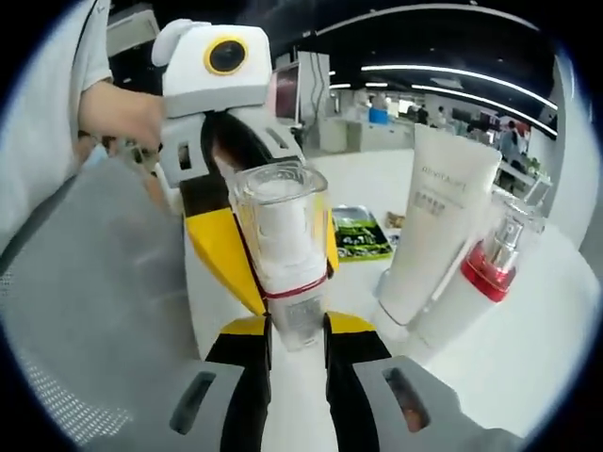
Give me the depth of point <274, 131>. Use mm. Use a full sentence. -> The distance between the lens and point <274, 131> is 122 mm.
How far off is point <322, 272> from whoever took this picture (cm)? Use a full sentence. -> Seen from the camera, point <322, 272> lies at a depth of 8 cm.
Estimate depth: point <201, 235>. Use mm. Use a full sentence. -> The range from the camera to point <201, 235> is 73 mm.
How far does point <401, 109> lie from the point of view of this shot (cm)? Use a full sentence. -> Along the camera's viewing axis, point <401, 109> is 349 cm out.
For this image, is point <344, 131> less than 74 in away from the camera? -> no
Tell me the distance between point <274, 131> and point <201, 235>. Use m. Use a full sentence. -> Taking depth into account, point <274, 131> and point <201, 235> are 0.09 m apart.
